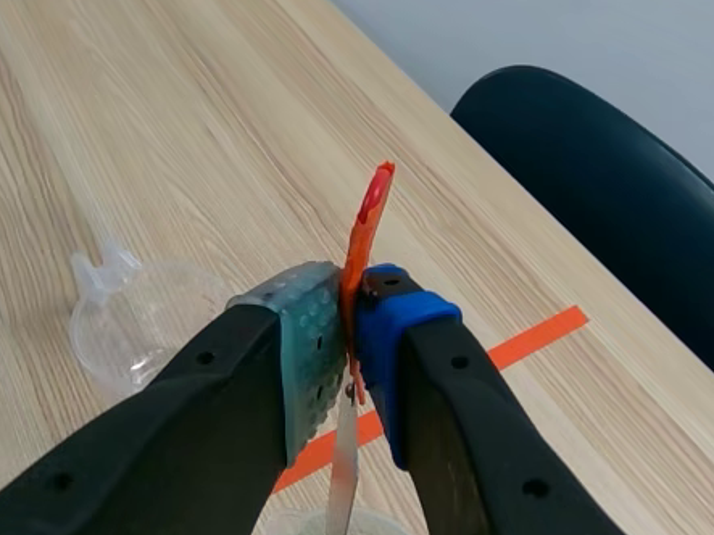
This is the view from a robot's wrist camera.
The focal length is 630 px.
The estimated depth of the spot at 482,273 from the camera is 55.5 cm.
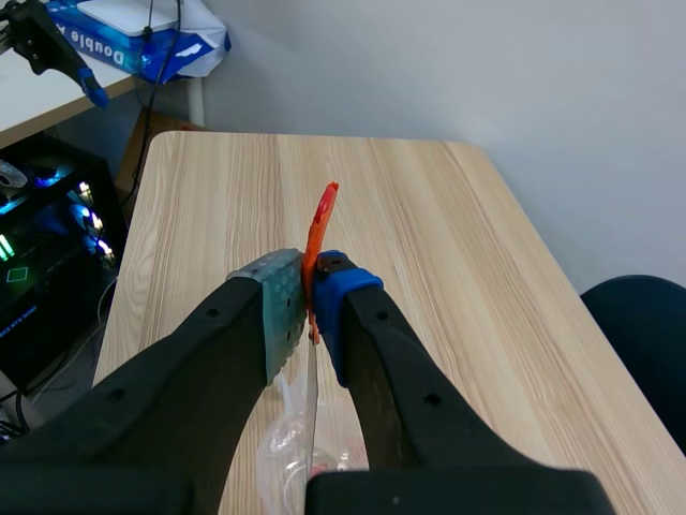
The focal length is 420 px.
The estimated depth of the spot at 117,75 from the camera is 76.2 cm.
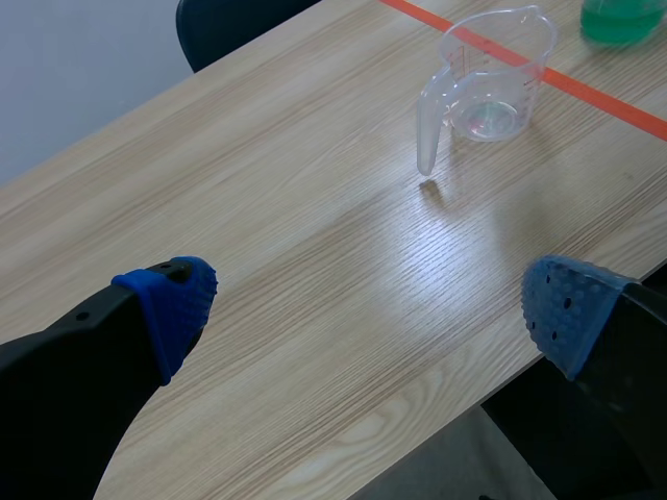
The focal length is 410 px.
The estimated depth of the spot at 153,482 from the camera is 29.9 cm.
